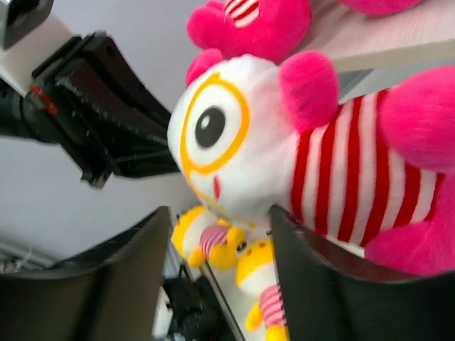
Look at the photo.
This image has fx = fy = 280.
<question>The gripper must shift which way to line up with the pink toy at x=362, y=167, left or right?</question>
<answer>right</answer>
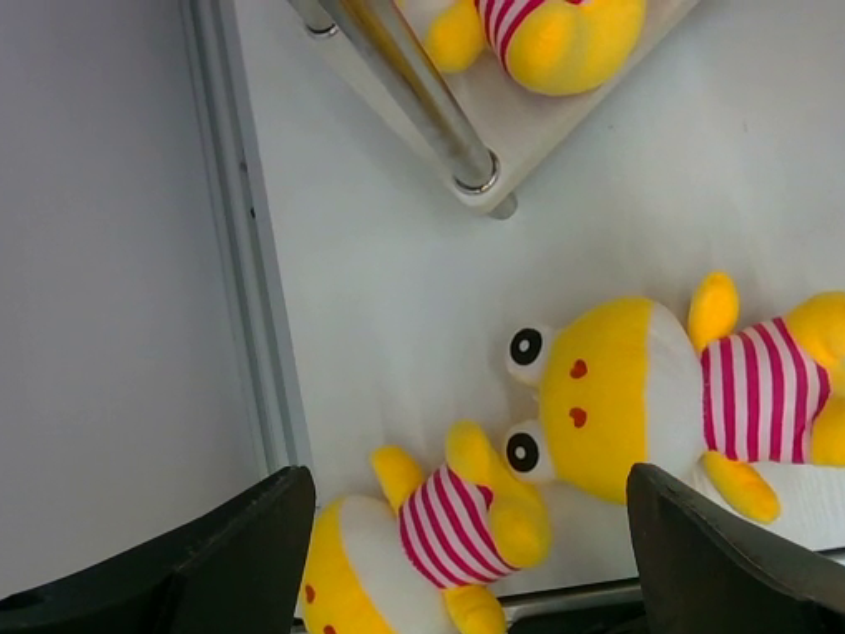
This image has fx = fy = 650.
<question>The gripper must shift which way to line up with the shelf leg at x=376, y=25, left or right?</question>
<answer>left</answer>
